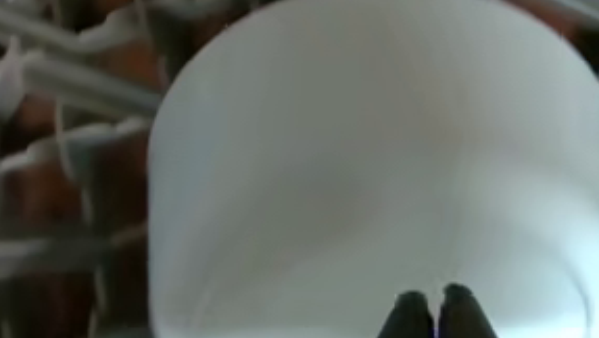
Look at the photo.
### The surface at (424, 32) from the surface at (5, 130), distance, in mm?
Around 199 mm.

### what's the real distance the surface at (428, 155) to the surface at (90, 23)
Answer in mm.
About 190 mm, straight-line.

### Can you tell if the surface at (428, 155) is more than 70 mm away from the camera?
Yep

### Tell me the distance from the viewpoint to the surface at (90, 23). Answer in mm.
The depth is 271 mm.

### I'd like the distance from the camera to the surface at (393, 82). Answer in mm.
The camera is 126 mm from the surface at (393, 82).

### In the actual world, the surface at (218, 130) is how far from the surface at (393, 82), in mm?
Looks like 36 mm.

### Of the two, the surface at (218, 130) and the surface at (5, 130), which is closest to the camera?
It's the surface at (218, 130).

